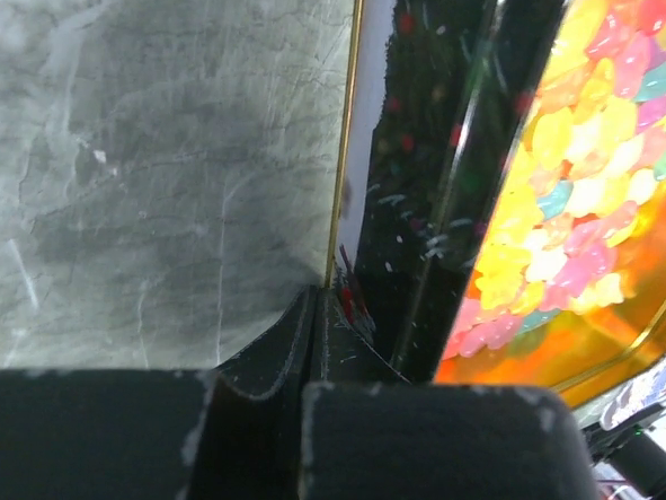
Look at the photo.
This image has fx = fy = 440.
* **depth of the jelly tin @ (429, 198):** 9.6 cm
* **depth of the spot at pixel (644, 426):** 60.0 cm
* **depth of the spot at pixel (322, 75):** 11.0 cm
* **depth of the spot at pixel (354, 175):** 12.3 cm
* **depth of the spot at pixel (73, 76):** 8.6 cm
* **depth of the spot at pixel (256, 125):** 11.0 cm
